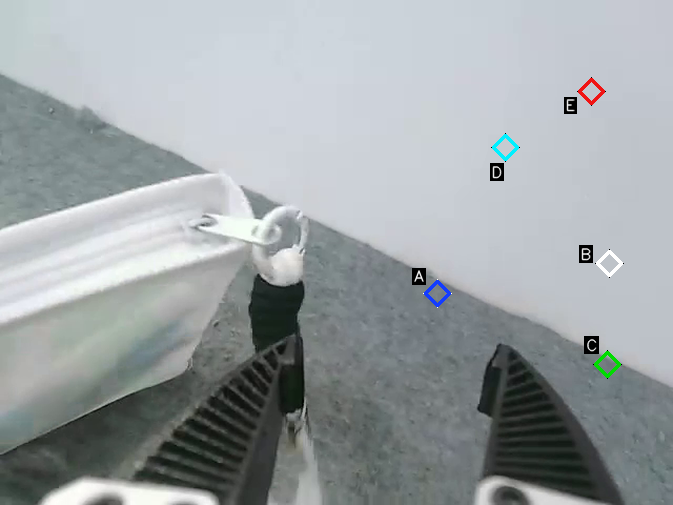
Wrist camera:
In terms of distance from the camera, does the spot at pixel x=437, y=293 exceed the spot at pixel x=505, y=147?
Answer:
Yes
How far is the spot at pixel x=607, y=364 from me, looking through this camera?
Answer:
42.3 centimeters
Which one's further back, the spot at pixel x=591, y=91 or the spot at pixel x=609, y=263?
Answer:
The spot at pixel x=609, y=263
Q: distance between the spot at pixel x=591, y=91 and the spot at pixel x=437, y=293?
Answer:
20.1 centimeters
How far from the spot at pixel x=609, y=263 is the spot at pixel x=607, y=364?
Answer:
10.1 centimeters
